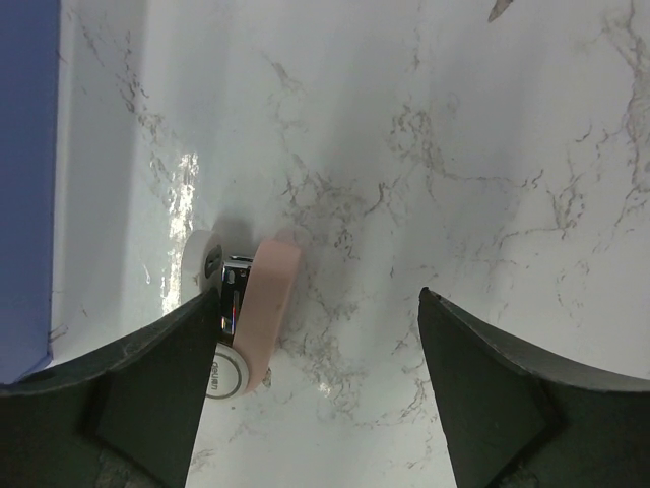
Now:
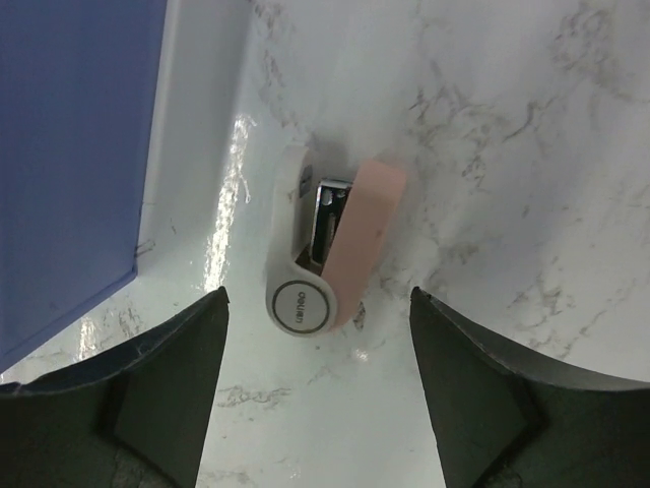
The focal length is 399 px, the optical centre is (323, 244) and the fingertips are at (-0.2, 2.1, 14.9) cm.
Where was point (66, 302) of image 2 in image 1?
out of view
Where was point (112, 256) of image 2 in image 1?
[26, 344]
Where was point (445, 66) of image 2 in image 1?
[306, 158]
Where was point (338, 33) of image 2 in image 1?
[213, 135]
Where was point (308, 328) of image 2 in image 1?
[223, 394]
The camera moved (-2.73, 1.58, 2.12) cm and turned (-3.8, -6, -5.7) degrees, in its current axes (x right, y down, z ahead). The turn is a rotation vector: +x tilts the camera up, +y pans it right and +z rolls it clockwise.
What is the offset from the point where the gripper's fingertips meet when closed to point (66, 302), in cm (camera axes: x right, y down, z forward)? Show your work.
Same point in image 1: out of view, so can't triangulate
Depth by eye: about 13.8 cm
Right of the camera = (x - centre x) * depth / focal length = (66 - 323) * 13.8 / 399 = -8.9 cm
Down from the camera = (y - centre y) * depth / focal length = (302 - 244) * 13.8 / 399 = 2.0 cm
Offset = (right, down, depth) - fingertips = (-8.9, 2.0, 13.8) - (-0.2, 2.1, 14.9) = (-8.7, -0.1, -1.1) cm
Between the fingers? no
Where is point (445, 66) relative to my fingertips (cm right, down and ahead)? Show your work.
Same point in image 1: (306, 158)
Lens distortion: small
With the camera's turn undone = (306, 158) rotated by (3.8, 6, 5.7) degrees = (358, 130)
Parallax in x = 358 - 445 = -87 px
Pixels from centre = 358 - 323 = 35 px
Depth = (focal length * move right - pixels from centre * move ahead) / parallax = (399 * (-2.73) - 35 * 2.12) / (-87) = (-1089.27 - 74.2) / (-87) = -1163.47 / (-87) = 13.4 cm
Right of the camera = (x - centre x) * depth / focal length = (445 - 323) * 13.4 / 399 = 4.1 cm
Down from the camera = (y - centre y) * depth / focal length = (66 - 244) * 13.4 / 399 = -6.0 cm
Offset = (right, down, depth) - fingertips = (4.1, -6.0, 13.4) - (-0.2, 2.1, 14.9) = (4.3, -8.1, -1.5) cm
Between the fingers? no
